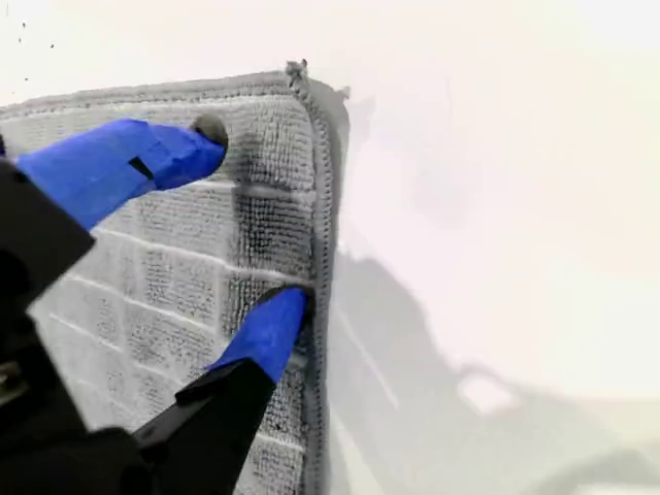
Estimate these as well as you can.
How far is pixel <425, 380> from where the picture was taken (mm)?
Around 116 mm
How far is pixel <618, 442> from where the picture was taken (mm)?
Around 91 mm
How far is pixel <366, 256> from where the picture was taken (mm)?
Around 123 mm
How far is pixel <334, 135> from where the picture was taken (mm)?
Around 125 mm
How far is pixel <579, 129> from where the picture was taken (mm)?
Around 90 mm
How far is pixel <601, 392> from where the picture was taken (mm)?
Around 92 mm
